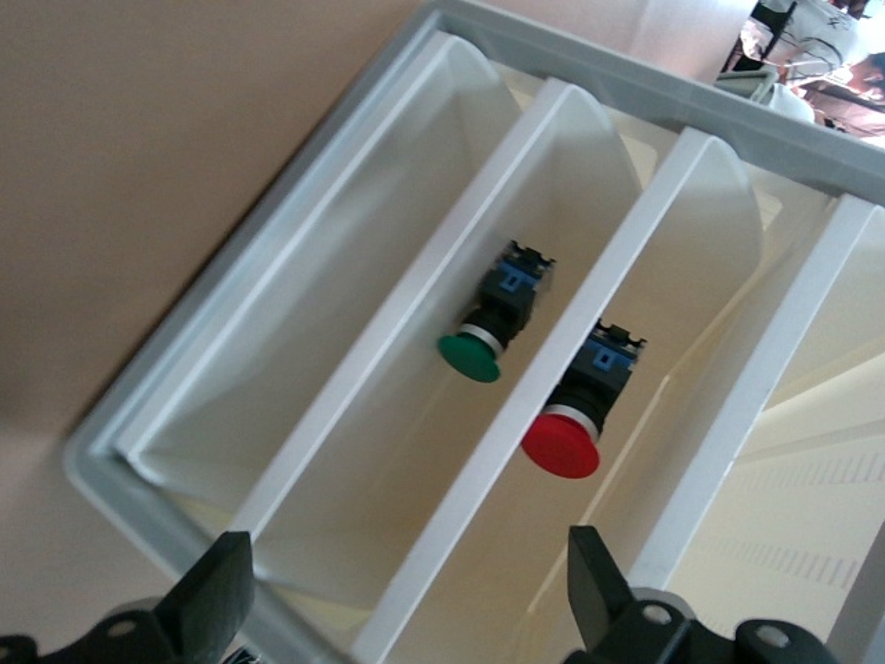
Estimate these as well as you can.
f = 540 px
How far from the tips of my gripper is the green button?
Answer: roughly 5.4 in
